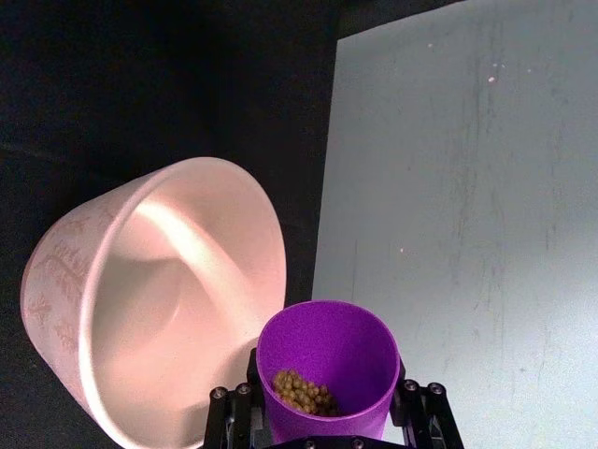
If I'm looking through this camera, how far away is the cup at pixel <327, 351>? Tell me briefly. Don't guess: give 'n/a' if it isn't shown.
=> It's about 17cm away.
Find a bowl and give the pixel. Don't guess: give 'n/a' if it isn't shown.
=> <178, 310>
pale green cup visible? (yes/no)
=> no
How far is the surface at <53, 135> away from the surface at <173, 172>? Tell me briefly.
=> 8cm or so.
